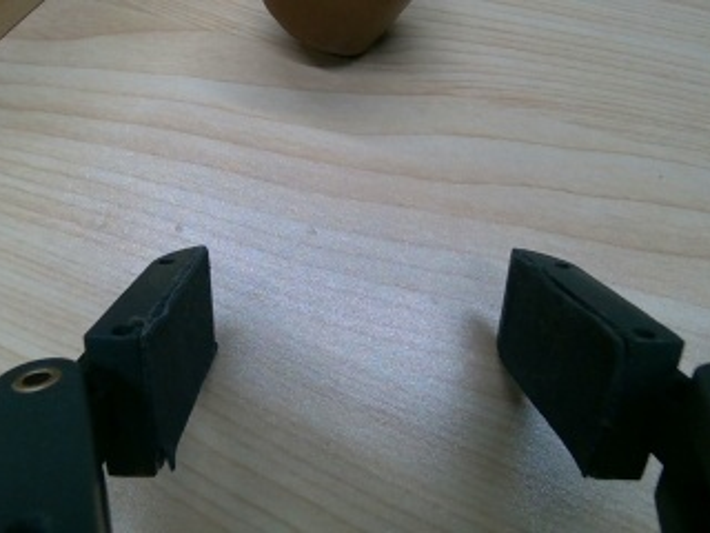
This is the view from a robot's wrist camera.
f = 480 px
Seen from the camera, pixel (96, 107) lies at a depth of 13.6 centimetres.
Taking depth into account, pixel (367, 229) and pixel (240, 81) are 6.5 centimetres apart.
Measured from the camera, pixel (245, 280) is 11.2 centimetres away.
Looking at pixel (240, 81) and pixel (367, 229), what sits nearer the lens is pixel (367, 229).
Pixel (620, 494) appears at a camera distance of 9.5 centimetres.
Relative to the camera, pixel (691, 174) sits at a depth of 13.7 centimetres.
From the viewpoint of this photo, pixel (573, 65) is 15.6 centimetres away.
